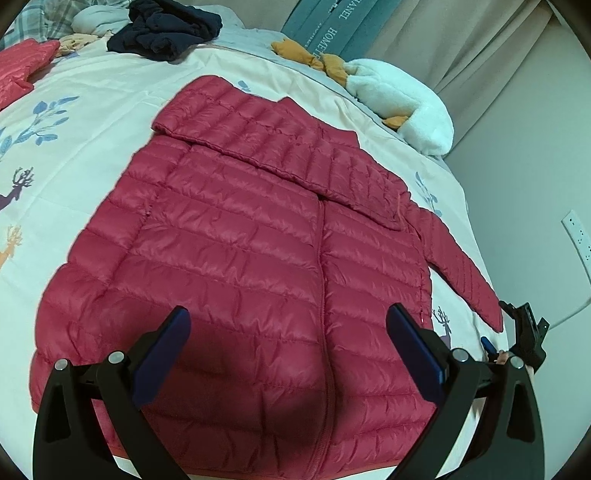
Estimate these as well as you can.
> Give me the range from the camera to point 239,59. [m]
0.463 m
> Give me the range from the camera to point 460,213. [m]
0.667 m
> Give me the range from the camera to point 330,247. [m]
0.246 m
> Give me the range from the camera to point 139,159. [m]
0.188 m
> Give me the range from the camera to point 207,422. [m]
0.098 m
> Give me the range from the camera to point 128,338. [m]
0.106 m
